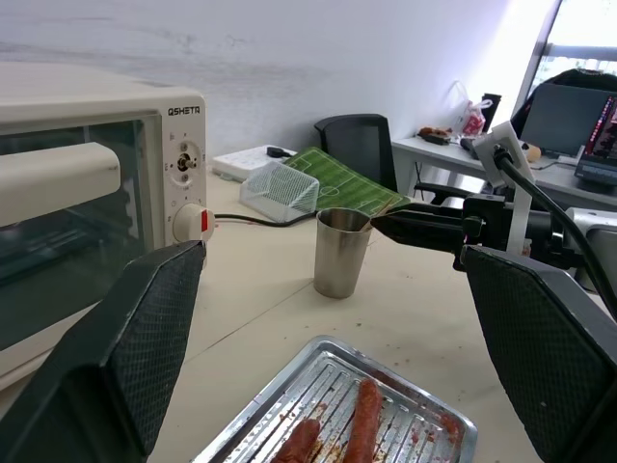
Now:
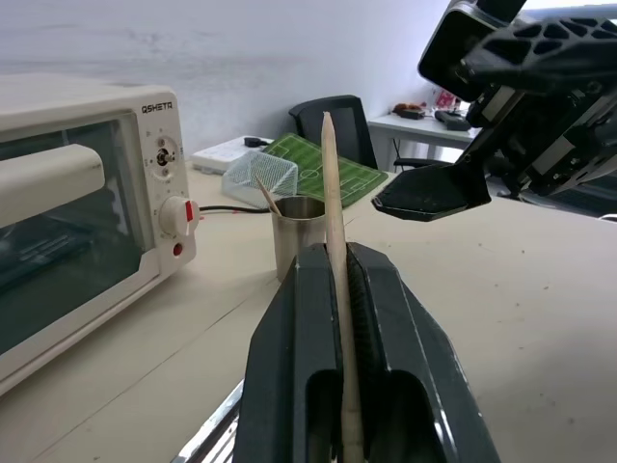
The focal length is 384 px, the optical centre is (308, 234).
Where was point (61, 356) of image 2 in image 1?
hidden
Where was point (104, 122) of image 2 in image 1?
[127, 122]
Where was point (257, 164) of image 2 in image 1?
[278, 175]
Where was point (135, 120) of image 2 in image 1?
[160, 122]
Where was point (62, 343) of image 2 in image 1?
hidden
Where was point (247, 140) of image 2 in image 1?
[270, 150]
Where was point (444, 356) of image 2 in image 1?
on the gripper
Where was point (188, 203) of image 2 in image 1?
[204, 212]
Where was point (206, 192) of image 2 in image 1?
[223, 199]
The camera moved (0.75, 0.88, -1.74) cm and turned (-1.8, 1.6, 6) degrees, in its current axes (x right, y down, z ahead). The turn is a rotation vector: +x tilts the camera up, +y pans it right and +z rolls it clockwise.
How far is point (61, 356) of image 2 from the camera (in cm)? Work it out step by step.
Same point in image 1: hidden, so can't triangulate
Estimated depth ≈ 30.6 cm
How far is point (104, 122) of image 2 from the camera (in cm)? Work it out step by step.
Same point in image 1: (127, 122)
Lens distortion: small
Without the rotation = (127, 122) rotated by (1.8, -1.6, -6) degrees = (100, 128)
Shift in y = 128 − 122 = 6 px, too small to triangulate
Estimated depth ≈ 26.7 cm
